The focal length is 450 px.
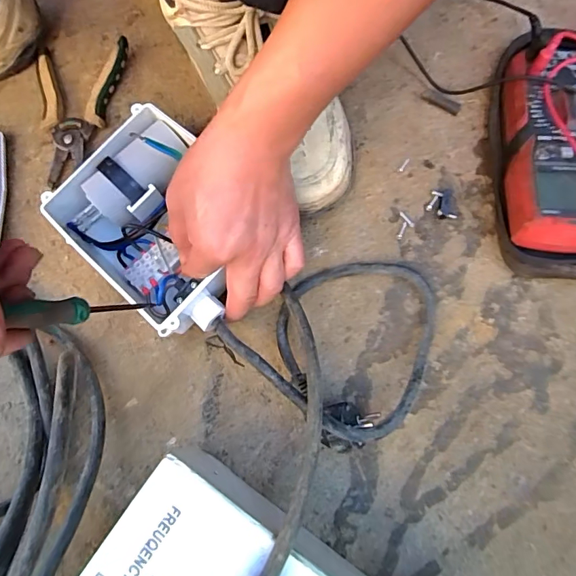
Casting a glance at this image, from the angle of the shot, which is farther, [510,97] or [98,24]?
[98,24]

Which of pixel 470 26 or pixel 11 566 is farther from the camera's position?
pixel 470 26

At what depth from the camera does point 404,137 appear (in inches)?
16.72

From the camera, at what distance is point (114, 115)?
0.448 metres

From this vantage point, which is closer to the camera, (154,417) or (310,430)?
(310,430)

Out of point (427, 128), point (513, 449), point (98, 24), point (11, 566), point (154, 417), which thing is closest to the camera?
point (11, 566)

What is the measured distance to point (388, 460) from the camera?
34.7 cm

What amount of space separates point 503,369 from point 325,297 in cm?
15.1

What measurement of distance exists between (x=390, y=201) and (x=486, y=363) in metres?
0.159

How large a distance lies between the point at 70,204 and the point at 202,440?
0.231 m

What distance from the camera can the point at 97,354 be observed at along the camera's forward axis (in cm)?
39.4

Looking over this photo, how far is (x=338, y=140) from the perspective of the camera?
1.241 ft

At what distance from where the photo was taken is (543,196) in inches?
13.75

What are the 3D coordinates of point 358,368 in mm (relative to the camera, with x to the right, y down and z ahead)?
(58, 67, 370)

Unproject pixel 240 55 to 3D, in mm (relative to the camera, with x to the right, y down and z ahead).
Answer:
(-36, -175, 341)

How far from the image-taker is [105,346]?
39.7 cm

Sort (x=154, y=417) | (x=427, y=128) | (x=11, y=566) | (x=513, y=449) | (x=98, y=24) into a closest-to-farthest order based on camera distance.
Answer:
(x=11, y=566) < (x=513, y=449) < (x=154, y=417) < (x=427, y=128) < (x=98, y=24)

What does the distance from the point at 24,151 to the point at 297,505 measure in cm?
42.4

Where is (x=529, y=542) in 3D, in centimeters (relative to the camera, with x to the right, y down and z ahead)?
(17.0, 18.0, 31.7)

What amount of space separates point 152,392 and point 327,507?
171 mm

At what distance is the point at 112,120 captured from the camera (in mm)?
448

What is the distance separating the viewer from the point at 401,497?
337 millimetres

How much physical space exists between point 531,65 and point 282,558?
42.0 cm
